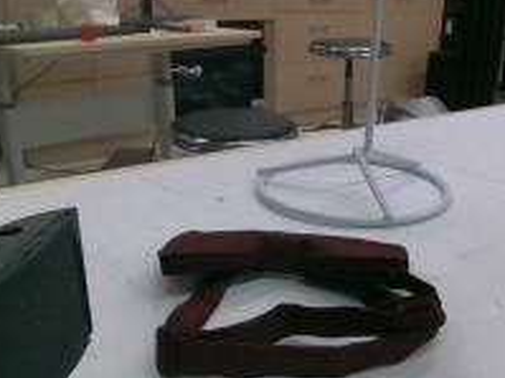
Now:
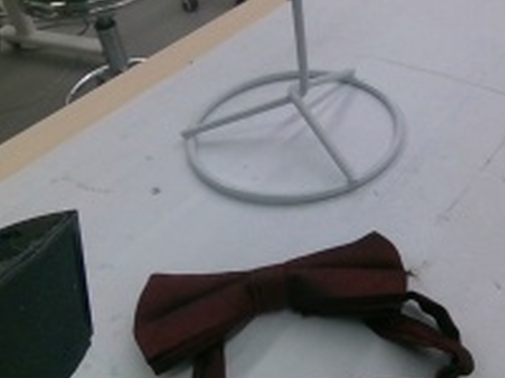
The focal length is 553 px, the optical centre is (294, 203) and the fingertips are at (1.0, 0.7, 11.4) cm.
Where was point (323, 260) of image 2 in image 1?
[336, 237]
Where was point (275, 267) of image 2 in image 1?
[292, 234]
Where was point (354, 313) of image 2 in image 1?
[352, 287]
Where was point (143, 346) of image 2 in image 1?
[162, 251]
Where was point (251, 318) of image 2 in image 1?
[261, 275]
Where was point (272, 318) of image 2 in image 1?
[280, 280]
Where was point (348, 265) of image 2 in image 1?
[356, 241]
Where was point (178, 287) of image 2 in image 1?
[208, 235]
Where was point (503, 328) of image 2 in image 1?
[492, 328]
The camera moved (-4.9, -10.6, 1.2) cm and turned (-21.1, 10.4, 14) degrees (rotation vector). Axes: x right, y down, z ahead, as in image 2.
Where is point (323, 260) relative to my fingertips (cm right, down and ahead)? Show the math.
Match in image 1: (336, 237)
Lens distortion: small
Corrected for the turn = (336, 237) rotated by (21.1, -10.4, -14) degrees = (216, 30)
Shift in y = 30 - 260 = -230 px
Pixels from centre = 30 - 203 = -173 px
Depth = (focal length · move down - pixels from centre · move ahead) / shift = (553 · (-10.6) - (-173) · 1.2) / (-230) = (-5861.8 - (-207.6)) / (-230) = -5654.2 / (-230) = 24.6 cm
Right of the camera = (x - centre x) · depth / focal length = (323 - 294) · 24.6 / 553 = 1.3 cm
Down from the camera = (y - centre y) · depth / focal length = (260 - 203) · 24.6 / 553 = 2.5 cm
From the fingertips = (right, down, depth) - fingertips = (1.3, 2.5, 24.6) - (1.0, 0.7, 11.4) = (0.3, 1.8, 13.2) cm
Would the fingertips close on that exact spot? no
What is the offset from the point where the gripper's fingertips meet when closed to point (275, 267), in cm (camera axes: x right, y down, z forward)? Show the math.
Match in image 1: (292, 234)
Lens distortion: small
Corrected for the turn = (292, 234) rotated by (21.1, -10.4, -14) degrees = (170, 37)
Shift in y = 37 - 267 = -230 px
Pixels from centre = 37 - 203 = -166 px
Depth = (focal length · move down - pixels from centre · move ahead) / shift = (553 · (-10.6) - (-166) · 1.2) / (-230) = (-5861.8 - (-199.2)) / (-230) = -5662.6 / (-230) = 24.6 cm
Right of the camera = (x - centre x) · depth / focal length = (275 - 294) · 24.6 / 553 = -0.8 cm
Down from the camera = (y - centre y) · depth / focal length = (267 - 203) · 24.6 / 553 = 2.8 cm
From the fingertips = (right, down, depth) - fingertips = (-0.8, 2.8, 24.6) - (1.0, 0.7, 11.4) = (-1.8, 2.1, 13.2) cm
Would the fingertips close on that exact spot? no
